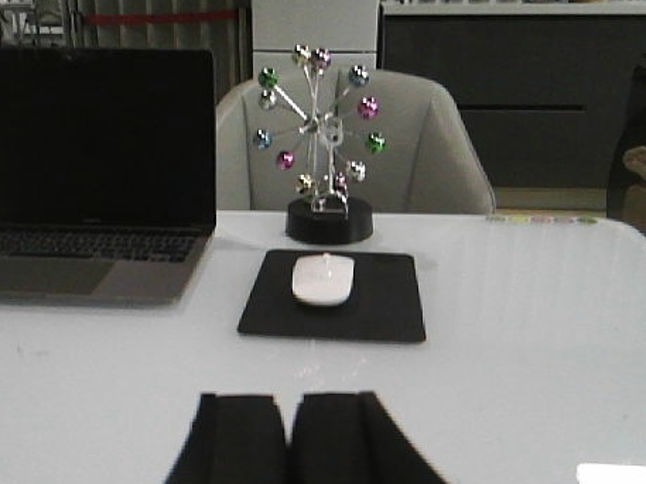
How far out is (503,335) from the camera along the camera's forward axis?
2.003 feet

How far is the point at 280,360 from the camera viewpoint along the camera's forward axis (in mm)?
558

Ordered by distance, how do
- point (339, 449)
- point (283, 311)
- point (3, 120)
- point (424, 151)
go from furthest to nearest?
point (424, 151) → point (3, 120) → point (283, 311) → point (339, 449)

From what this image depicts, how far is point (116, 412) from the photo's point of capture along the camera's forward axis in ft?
1.586

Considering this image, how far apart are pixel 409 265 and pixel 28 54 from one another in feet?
1.629

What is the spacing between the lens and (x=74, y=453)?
0.439 m

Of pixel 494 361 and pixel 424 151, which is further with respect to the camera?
pixel 424 151

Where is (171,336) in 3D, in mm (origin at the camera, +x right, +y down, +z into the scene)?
(-130, 82, 592)

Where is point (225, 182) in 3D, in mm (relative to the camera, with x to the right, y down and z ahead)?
(-145, -88, 1029)

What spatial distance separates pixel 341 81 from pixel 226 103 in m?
0.181

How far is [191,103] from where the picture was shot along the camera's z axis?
802 mm

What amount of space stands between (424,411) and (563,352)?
0.154 meters

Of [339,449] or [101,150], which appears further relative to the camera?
[101,150]

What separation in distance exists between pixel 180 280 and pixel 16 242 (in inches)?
8.87

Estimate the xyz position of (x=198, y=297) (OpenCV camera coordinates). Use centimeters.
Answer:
(-12.1, 5.3, 66.8)

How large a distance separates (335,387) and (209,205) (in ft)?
1.211

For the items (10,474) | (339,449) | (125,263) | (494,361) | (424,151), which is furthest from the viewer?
(424,151)

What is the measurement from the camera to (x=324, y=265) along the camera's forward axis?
678mm

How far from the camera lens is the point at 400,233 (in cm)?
84.6

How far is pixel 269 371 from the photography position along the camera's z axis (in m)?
0.542

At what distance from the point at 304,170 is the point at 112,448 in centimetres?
68.4

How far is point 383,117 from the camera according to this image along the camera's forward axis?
1.044m

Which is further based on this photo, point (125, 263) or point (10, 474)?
point (125, 263)
